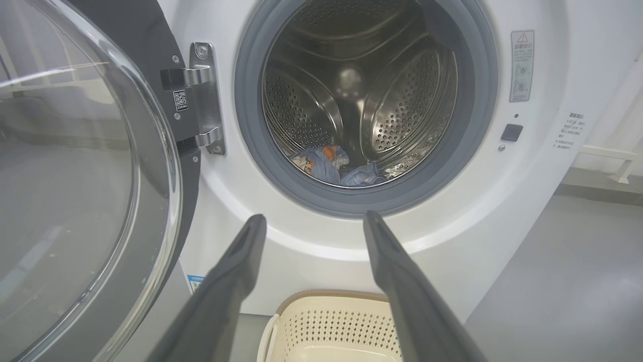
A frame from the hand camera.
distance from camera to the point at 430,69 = 61.3 cm.
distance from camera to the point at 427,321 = 5.8 cm.
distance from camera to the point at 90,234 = 19.6 cm.
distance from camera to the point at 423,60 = 60.2 cm.
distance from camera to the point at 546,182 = 34.0 cm.
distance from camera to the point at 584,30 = 24.4 cm.
